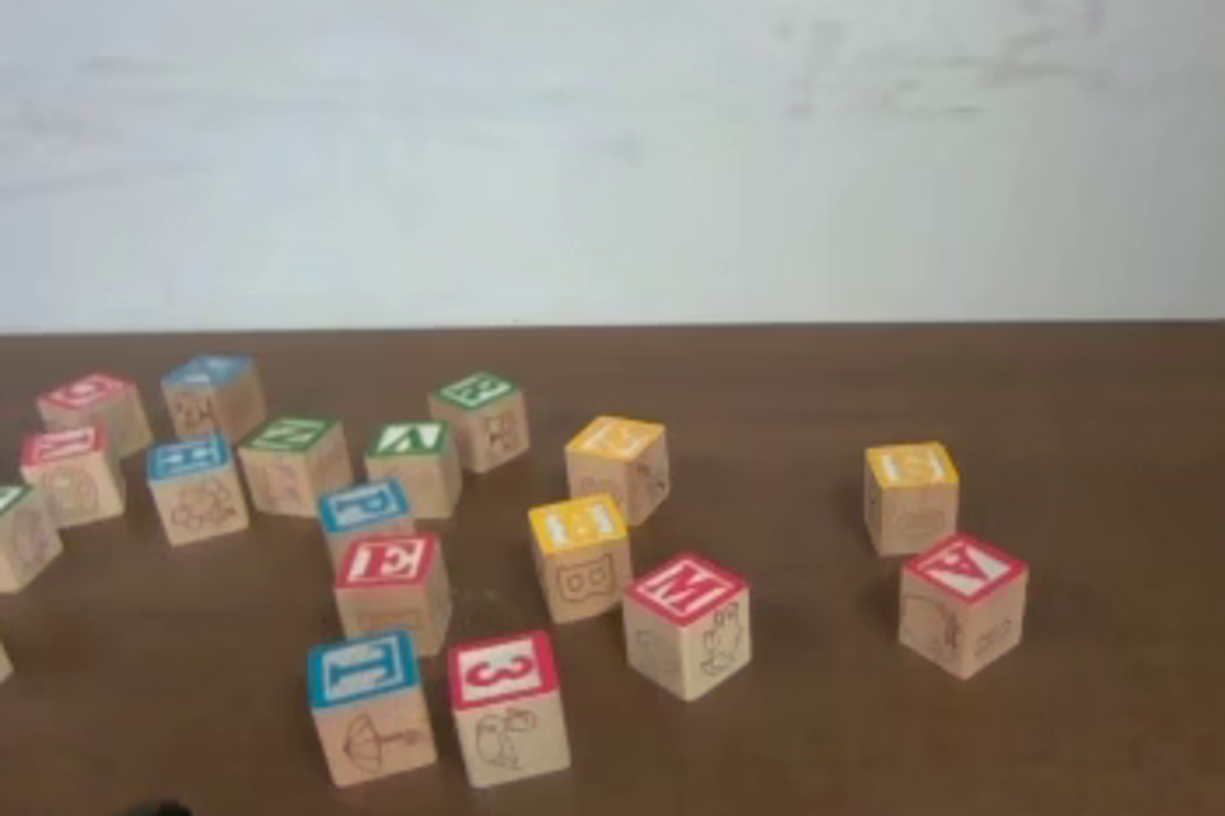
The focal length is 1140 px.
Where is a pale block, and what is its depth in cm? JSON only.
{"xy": [960, 579], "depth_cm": 36.5}
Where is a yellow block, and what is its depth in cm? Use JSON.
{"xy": [572, 527], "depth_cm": 39.9}
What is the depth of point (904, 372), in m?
0.572
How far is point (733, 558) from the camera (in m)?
0.433
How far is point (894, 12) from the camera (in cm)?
54.6
